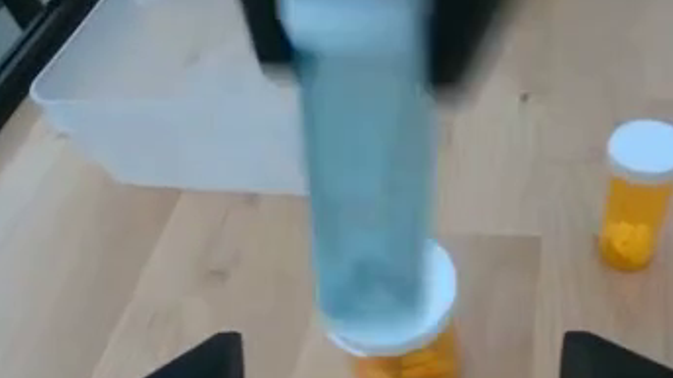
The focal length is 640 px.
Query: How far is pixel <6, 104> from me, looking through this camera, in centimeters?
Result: 43.7
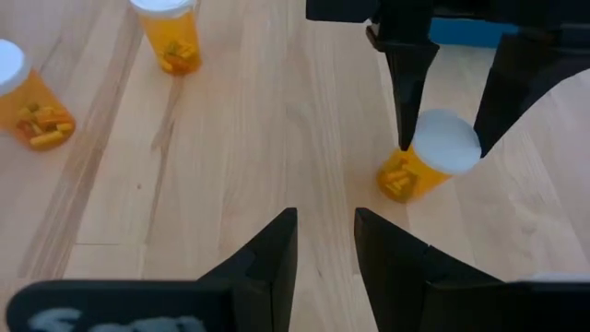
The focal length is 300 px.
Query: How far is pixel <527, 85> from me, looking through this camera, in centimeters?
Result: 15.7
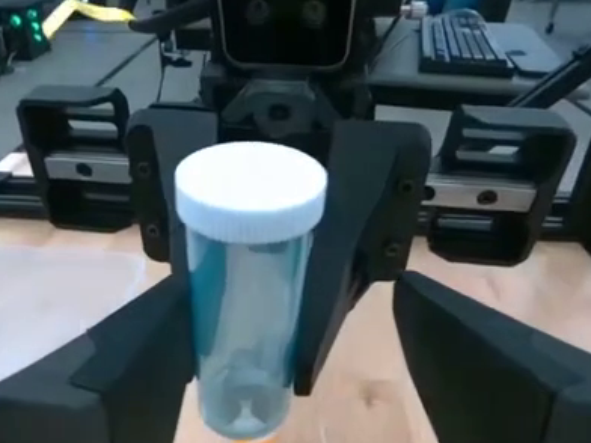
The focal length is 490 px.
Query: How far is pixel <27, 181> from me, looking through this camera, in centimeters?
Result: 58.3
